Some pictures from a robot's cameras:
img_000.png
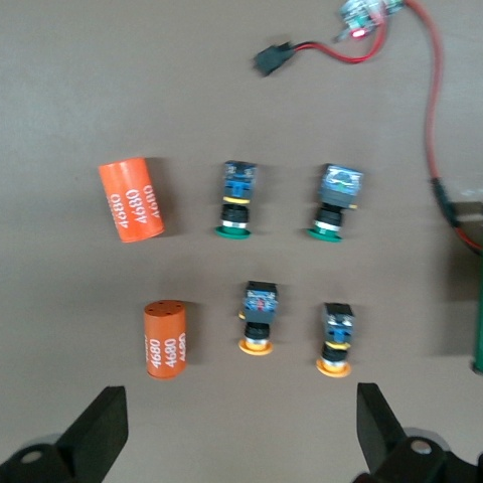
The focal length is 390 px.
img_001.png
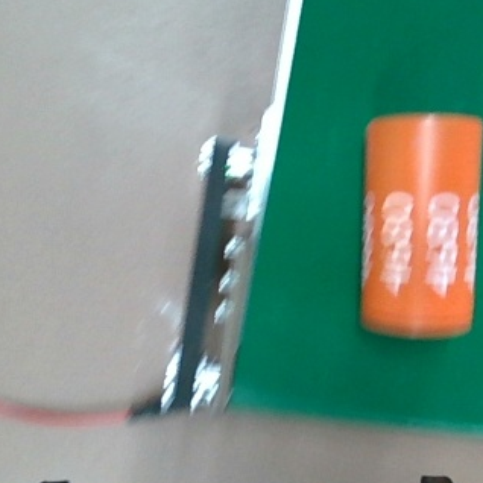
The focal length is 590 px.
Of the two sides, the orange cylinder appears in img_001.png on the right.
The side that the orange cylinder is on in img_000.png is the left.
